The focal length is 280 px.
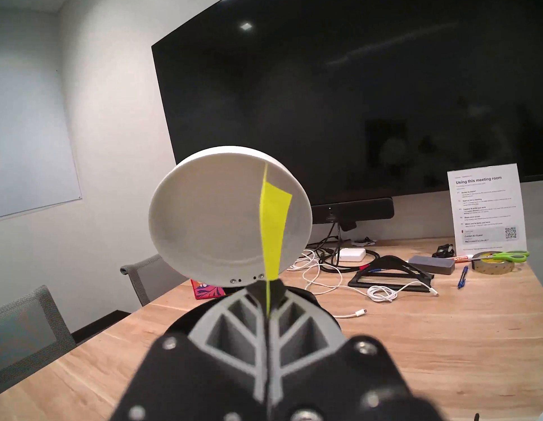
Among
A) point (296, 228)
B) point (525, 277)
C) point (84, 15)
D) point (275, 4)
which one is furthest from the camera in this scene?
point (84, 15)

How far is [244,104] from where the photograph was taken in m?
1.16

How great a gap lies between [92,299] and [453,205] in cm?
275.1

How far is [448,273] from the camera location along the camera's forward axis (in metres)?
0.73

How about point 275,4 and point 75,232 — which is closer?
point 275,4

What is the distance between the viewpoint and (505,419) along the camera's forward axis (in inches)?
10.84

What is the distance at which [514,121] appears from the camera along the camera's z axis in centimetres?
71.9

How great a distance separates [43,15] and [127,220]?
7.055 feet

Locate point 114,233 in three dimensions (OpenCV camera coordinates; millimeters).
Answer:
(-1298, 187, 2164)

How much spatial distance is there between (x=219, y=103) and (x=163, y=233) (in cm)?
107.5

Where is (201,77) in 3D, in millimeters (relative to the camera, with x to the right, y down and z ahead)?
(-329, -626, 1246)

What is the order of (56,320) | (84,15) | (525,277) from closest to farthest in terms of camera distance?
1. (525,277)
2. (56,320)
3. (84,15)

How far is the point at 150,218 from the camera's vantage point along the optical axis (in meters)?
0.27

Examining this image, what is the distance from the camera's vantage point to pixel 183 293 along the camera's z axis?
99.9 centimetres

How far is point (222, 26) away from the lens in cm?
113.2

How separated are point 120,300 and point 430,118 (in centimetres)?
269.9

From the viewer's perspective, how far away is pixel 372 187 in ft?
3.25

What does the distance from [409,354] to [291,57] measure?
1030 mm

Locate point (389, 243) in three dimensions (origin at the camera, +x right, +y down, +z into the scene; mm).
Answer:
(477, 130, 1084)

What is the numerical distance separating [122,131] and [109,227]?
2.753 ft

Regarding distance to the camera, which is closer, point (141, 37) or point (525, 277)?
point (525, 277)

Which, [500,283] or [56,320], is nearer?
[500,283]

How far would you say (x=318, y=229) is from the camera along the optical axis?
1.28 metres
